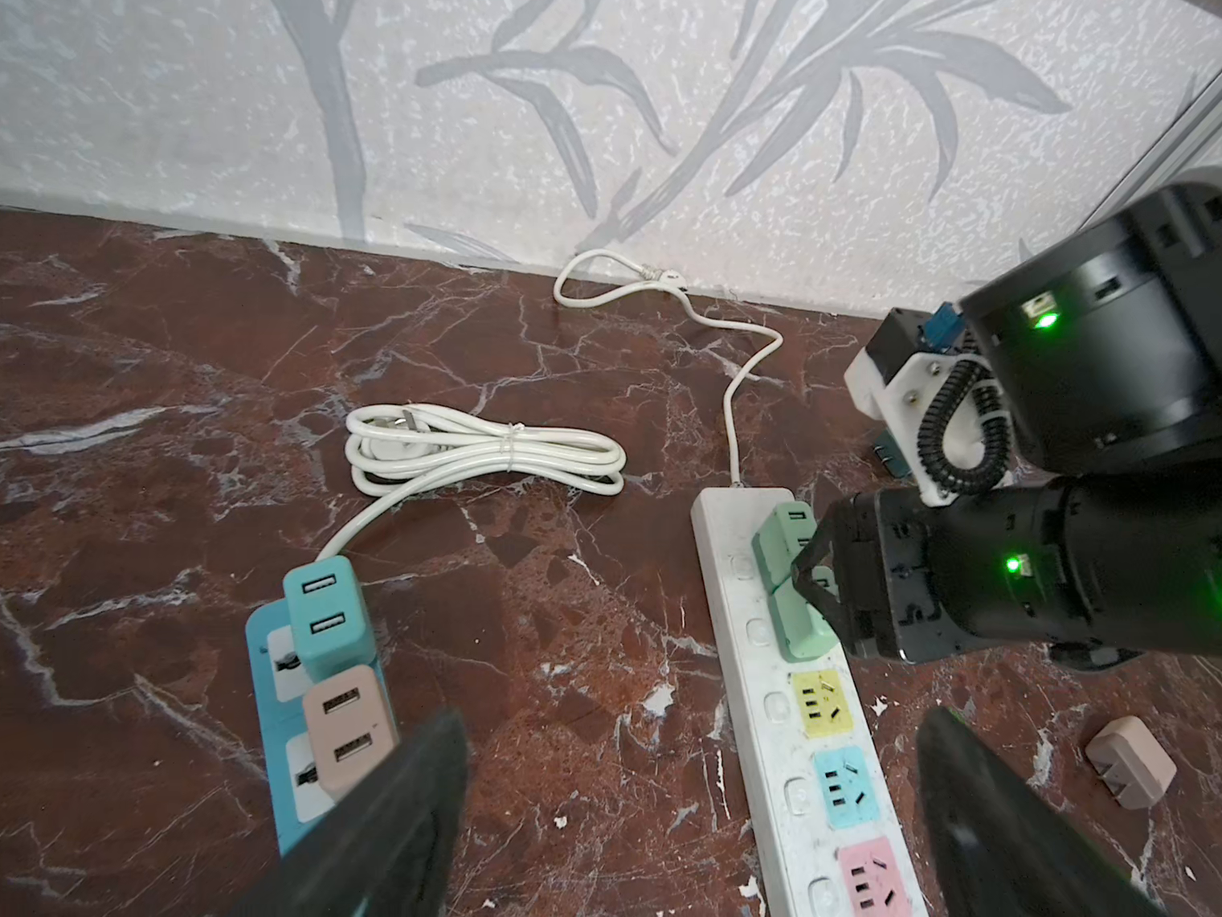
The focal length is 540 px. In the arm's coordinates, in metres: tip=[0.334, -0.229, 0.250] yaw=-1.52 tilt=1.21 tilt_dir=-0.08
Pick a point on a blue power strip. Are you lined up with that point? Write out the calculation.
Blue power strip: pixel (274, 705)
Spot straight below the gripper: (522, 874)
Offset right in the picture ≈ -0.125 m
Offset up in the picture ≈ 0.054 m
Picture right, in the arm's axes = (cos(yaw), sin(yaw)) = (cos(-1.52), sin(-1.52)) = (0.051, -0.999)
Picture up, in the arm's axes = (-sin(yaw), cos(yaw)) = (0.999, 0.051)
Move = offset right * picture right + offset up * picture up = -0.125 * (0.051, -0.999) + 0.054 * (0.999, 0.051) = (0.048, 0.128) m
New position = tip + move = (0.334, -0.229) + (0.048, 0.128) = (0.382, -0.101) m
Distance to move = sqrt(0.048^2 + 0.128^2) = 0.137 m
Lined up (within 0.02 m)? 0.137 >= 0.02, so no
